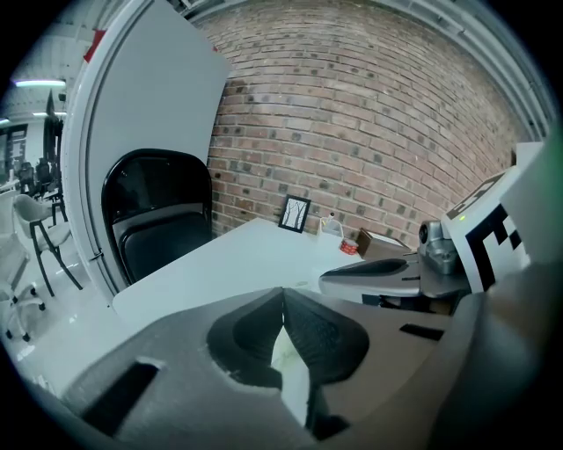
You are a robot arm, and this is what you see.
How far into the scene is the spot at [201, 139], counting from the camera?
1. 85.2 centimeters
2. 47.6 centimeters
2
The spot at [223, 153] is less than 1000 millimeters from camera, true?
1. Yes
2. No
1
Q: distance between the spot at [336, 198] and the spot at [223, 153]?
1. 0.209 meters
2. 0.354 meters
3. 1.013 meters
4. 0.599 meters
4
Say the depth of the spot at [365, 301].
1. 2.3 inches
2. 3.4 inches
2
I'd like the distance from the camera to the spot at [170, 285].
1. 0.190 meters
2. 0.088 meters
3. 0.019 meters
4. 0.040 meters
1
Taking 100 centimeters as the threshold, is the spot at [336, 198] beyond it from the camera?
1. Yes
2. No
2
